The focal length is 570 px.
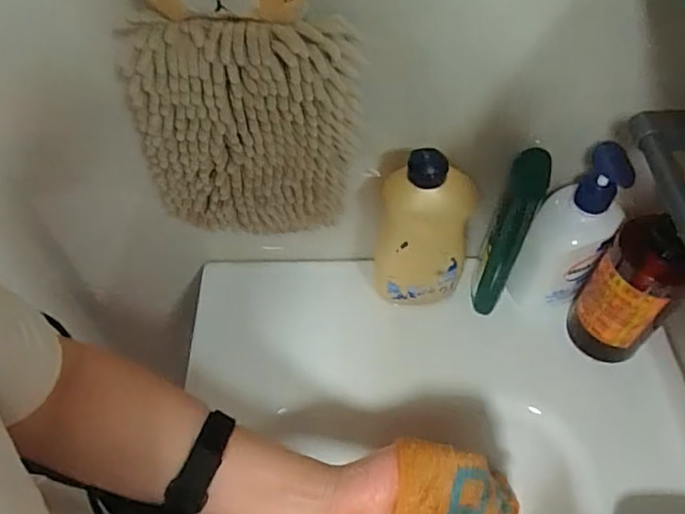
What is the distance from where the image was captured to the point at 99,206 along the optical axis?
597mm

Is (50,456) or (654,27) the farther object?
(654,27)

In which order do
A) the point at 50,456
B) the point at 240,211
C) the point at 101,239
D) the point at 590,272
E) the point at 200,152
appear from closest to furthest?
1. the point at 50,456
2. the point at 200,152
3. the point at 240,211
4. the point at 590,272
5. the point at 101,239

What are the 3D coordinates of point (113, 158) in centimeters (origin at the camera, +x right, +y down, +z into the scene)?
(-22.0, -9.5, 54.5)

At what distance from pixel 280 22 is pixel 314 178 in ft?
0.418

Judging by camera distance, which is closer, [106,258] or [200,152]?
[200,152]

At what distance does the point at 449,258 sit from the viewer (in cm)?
53.0

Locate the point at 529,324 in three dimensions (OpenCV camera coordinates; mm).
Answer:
(195, 71, 592)

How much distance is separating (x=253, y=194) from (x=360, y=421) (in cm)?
23.9

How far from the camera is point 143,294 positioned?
2.251 feet

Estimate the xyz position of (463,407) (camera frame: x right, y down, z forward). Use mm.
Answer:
(115, 142, 536)

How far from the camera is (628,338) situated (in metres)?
0.515

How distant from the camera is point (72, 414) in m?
0.352

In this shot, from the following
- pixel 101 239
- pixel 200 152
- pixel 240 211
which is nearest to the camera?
pixel 200 152

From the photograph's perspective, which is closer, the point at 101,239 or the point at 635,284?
the point at 635,284

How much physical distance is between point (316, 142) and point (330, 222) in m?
0.108

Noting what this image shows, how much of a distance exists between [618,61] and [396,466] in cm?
36.4

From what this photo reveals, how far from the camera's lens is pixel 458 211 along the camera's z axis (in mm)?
488

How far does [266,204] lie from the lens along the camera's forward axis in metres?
0.474

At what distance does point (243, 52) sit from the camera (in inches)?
14.42

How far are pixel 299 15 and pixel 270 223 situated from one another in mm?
190

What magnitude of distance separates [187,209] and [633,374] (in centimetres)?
45.5

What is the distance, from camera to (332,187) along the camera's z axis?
1.549ft
